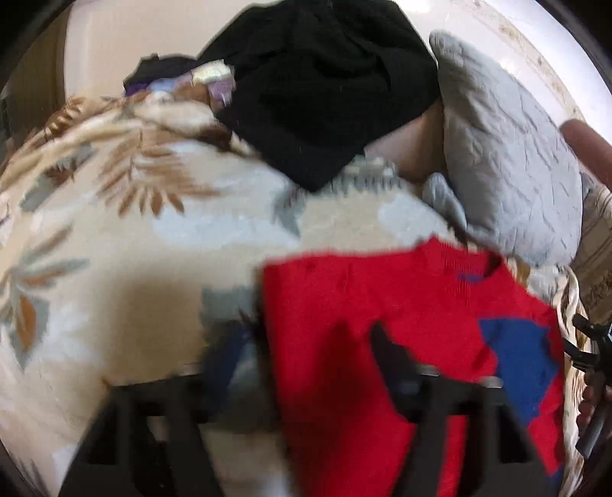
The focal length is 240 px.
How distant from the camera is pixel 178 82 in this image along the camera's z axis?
0.261 metres

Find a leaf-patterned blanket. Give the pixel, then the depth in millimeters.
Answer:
(134, 249), 142 millimeters

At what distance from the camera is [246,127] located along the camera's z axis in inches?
9.18

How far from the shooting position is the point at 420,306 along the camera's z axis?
167 millimetres

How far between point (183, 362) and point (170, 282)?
0.055 meters

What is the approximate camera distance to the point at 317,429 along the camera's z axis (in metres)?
0.098

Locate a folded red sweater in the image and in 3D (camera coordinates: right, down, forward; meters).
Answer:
(383, 306), at (0.054, 0.030, 0.156)

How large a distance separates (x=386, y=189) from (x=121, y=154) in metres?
0.326

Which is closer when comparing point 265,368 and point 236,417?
point 236,417

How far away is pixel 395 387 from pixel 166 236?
0.177 meters

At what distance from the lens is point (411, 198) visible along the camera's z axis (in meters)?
0.285

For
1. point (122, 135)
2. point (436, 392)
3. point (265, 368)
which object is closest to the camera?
point (436, 392)

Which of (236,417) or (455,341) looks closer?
(236,417)

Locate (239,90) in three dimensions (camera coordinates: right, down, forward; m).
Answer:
(-0.090, -0.235, 0.248)

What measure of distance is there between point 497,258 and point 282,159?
0.294 meters

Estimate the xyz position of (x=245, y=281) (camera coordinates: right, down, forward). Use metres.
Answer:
(-0.041, 0.013, 0.158)

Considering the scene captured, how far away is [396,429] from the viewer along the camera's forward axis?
0.102 m

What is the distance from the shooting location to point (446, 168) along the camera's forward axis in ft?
0.950

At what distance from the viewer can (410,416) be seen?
63mm
